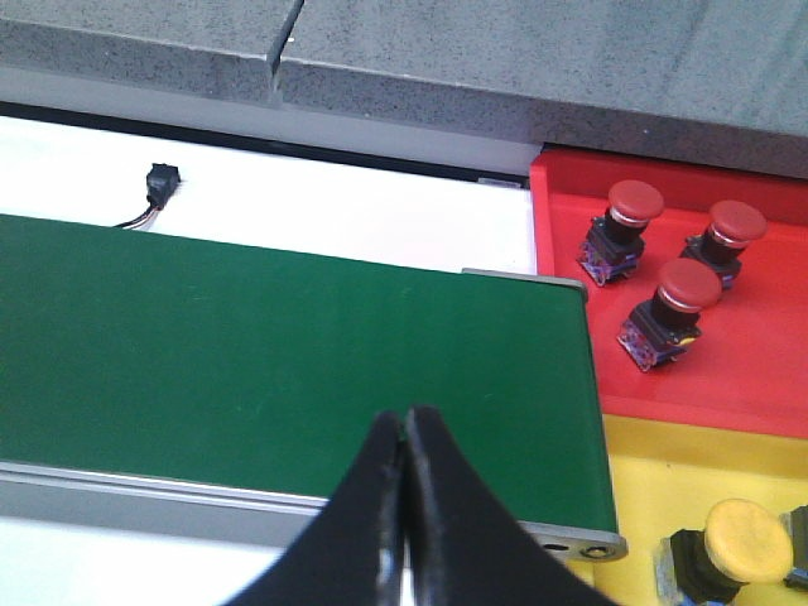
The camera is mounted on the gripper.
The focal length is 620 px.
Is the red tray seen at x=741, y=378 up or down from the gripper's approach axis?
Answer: In the gripper frame, pointing straight at the red tray seen at x=741, y=378 requires the gripper to move down.
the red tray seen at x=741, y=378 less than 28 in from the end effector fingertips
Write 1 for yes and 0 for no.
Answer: 1
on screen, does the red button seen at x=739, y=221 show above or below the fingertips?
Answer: In the frame, the red button seen at x=739, y=221 is above the fingertips.
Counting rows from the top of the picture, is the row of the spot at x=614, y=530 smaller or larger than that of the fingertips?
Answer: The row number is larger for the spot at x=614, y=530.
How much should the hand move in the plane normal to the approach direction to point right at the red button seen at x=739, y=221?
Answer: The gripper should go 22.2 cm to the right and 3.5 cm down.
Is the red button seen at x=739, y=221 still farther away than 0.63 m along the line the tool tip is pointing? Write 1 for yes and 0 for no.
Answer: 0
